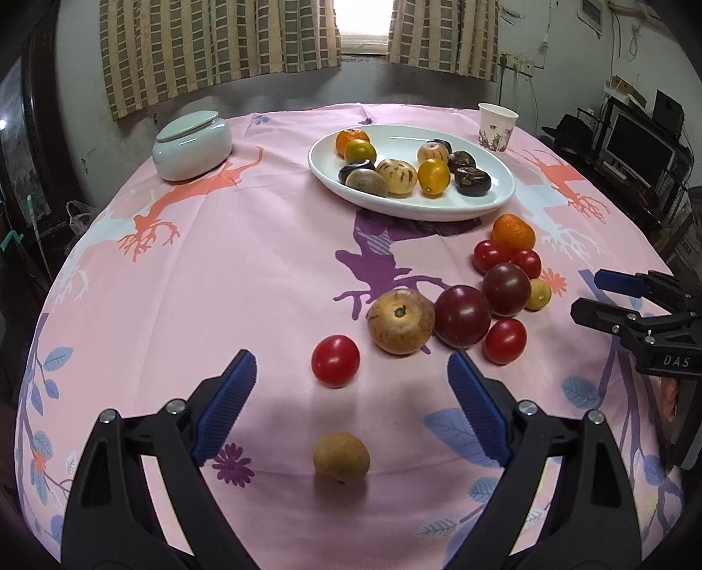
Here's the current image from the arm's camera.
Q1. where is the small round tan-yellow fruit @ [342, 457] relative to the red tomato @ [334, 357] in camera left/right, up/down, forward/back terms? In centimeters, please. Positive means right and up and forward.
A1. [+0.5, -4.2, -3.5]

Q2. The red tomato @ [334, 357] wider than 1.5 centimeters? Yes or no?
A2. Yes

